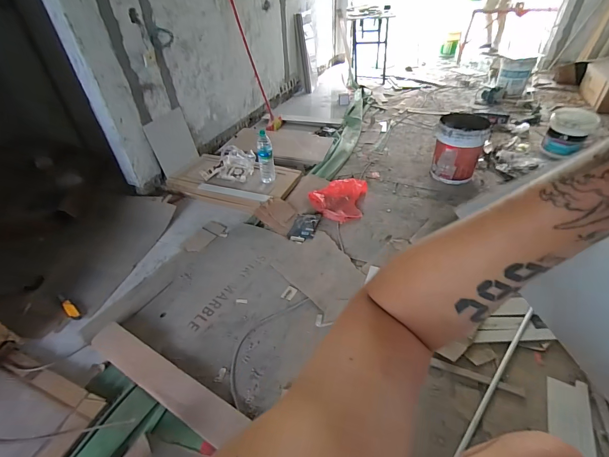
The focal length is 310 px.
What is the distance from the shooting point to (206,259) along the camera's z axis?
5.213ft

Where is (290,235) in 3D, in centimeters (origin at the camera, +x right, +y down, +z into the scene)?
(-7.6, 3.9, 166.6)

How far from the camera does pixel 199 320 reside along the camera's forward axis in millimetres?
1280

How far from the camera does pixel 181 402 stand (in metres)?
1.036

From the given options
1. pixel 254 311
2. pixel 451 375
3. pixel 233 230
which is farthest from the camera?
pixel 233 230

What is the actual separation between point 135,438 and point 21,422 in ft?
1.396

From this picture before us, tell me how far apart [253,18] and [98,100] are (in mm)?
1442

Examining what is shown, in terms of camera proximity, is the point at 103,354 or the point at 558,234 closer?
the point at 558,234

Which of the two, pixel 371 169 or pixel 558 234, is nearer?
pixel 558 234

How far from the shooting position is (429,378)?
1079 mm

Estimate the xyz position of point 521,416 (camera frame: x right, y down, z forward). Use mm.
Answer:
(679, 587, 974)

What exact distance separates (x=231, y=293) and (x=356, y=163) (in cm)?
132.5

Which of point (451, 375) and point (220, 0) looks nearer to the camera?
point (451, 375)

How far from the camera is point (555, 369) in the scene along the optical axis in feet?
3.515

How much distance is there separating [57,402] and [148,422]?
15.20 inches

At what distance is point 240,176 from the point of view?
1.957m

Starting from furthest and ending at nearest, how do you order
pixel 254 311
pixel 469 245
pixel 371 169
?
1. pixel 371 169
2. pixel 254 311
3. pixel 469 245

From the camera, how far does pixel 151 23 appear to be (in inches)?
61.92

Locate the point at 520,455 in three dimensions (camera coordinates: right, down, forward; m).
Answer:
(0.330, 0.346, 0.475)

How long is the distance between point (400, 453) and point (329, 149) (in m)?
2.215

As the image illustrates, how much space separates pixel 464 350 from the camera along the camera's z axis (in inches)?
44.69

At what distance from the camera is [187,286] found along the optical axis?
1455mm

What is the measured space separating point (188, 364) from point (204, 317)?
20.2 cm
